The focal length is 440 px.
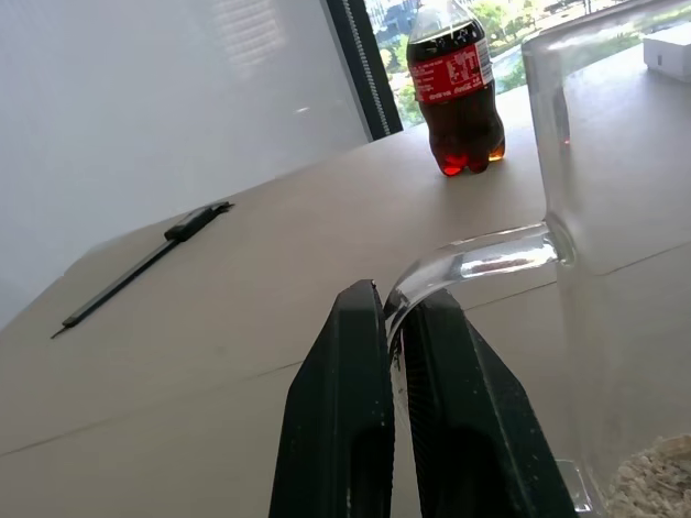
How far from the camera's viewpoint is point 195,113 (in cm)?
85.0

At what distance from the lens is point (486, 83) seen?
1.063ft

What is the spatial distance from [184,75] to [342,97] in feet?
1.098

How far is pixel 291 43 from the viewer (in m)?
0.898

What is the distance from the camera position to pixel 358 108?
0.998 m

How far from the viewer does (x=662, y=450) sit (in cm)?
12.5

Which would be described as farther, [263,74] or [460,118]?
[263,74]

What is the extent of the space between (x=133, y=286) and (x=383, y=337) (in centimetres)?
39.7

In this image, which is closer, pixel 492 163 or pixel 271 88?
pixel 492 163

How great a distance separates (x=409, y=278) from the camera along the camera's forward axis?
3.42 inches

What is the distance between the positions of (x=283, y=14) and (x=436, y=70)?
677mm

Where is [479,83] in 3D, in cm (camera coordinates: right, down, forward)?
(9.9, -13.1, 32.2)

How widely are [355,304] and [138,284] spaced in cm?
38.5

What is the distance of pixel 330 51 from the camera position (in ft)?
3.075

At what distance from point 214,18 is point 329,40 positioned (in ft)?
0.789

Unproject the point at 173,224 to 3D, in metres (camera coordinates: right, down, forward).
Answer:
(-0.215, -0.043, 0.550)

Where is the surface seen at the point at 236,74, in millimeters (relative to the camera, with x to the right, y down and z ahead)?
(-216, -367, 864)

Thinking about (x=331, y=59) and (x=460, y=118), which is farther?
(x=331, y=59)

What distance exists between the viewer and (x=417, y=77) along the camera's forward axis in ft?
1.112

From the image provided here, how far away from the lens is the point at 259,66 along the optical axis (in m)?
0.879
